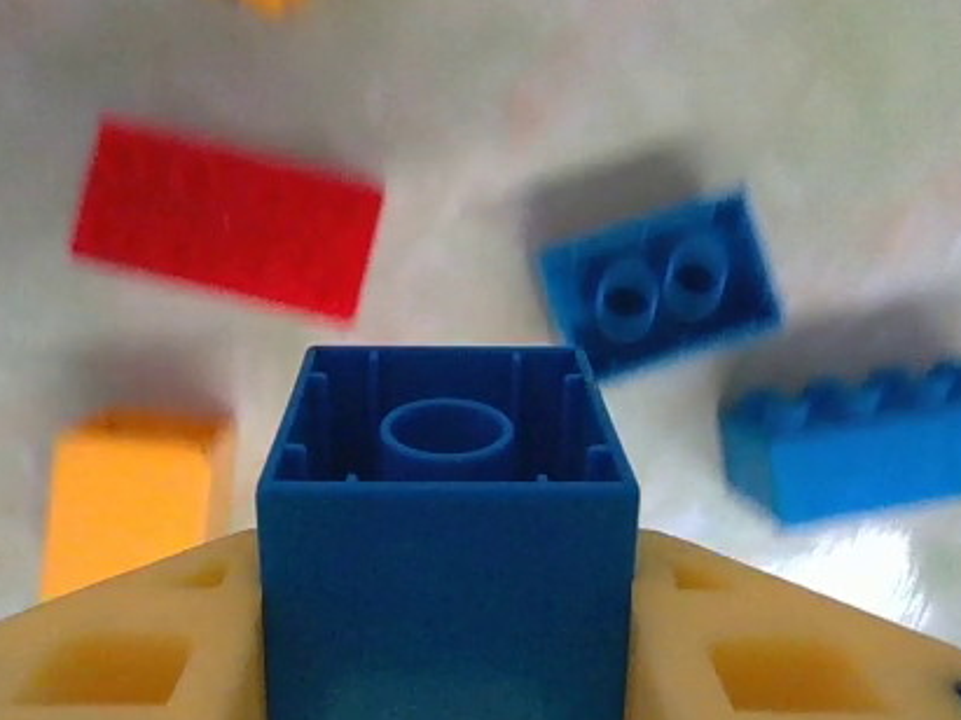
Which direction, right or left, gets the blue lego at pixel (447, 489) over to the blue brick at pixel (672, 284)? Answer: right
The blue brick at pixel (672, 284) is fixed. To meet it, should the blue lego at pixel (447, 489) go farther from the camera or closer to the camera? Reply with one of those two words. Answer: farther
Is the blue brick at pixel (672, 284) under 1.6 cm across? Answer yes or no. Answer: no
